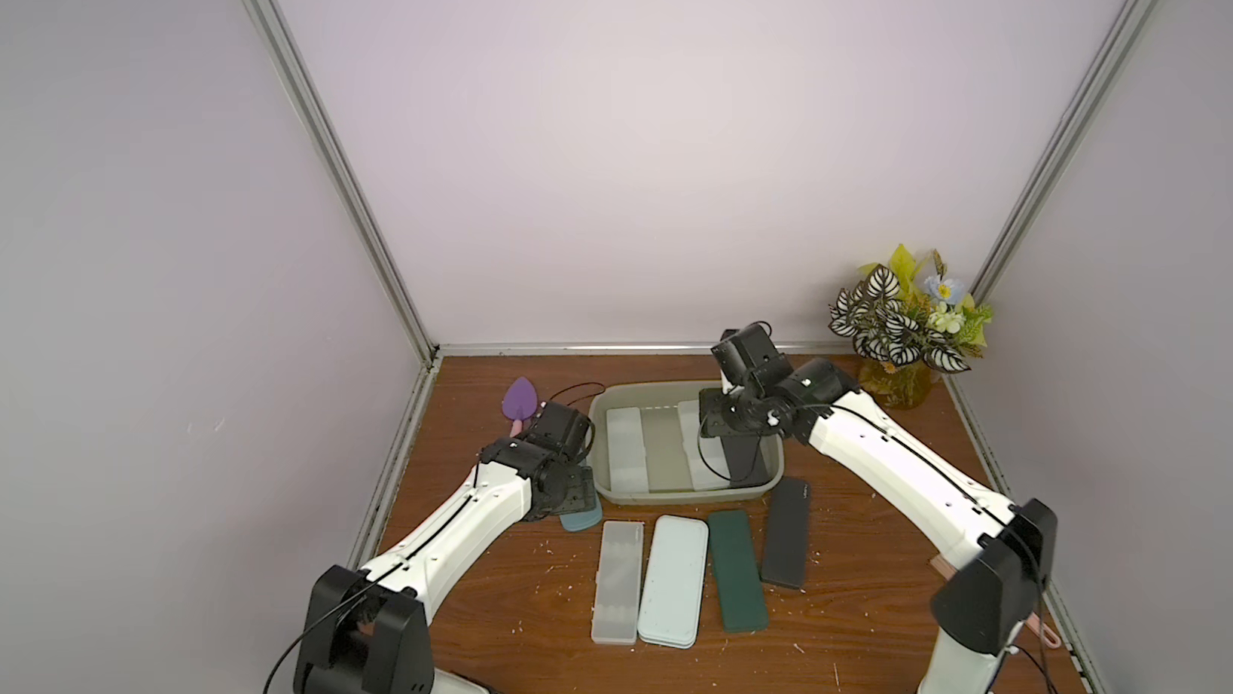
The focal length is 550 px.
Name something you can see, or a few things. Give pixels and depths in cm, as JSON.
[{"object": "pale blue white pencil case", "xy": [677, 563], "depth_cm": 88.8}, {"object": "dark green pencil case", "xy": [734, 553], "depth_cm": 90.2}]
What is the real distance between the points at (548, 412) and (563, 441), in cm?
4.7
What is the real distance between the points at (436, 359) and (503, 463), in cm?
75.9
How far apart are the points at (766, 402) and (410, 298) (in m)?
0.88
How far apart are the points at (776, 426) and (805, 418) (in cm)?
3.7
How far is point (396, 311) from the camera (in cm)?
114.2
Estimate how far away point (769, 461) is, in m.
1.03
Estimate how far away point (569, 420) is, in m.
0.69
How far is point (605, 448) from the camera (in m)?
1.04
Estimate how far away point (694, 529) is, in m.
0.93
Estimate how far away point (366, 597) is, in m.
0.46
